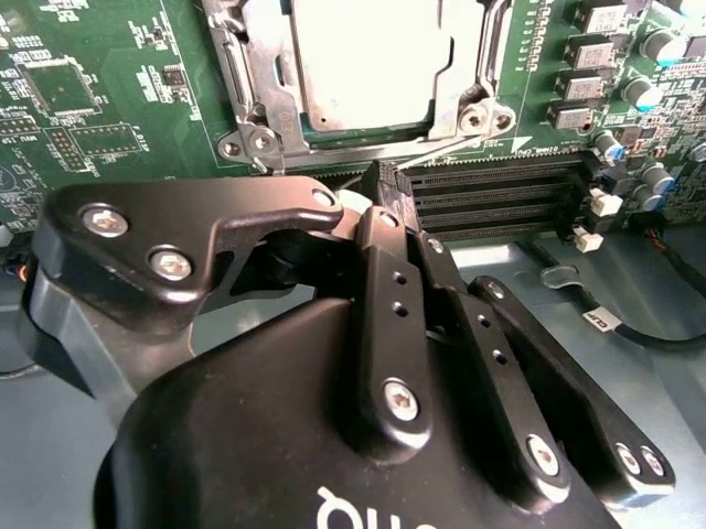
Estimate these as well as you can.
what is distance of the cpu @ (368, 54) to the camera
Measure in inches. Looks like 4.9 in.
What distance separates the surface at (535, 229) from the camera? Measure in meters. That's 0.190 m.
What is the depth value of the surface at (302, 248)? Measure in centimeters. Roughly 11.2 cm from the viewpoint.
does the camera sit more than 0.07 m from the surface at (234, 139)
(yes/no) Yes
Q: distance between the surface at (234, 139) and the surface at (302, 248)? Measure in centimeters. Close to 6.0 cm.
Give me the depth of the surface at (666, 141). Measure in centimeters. Depth: 16.5 cm.
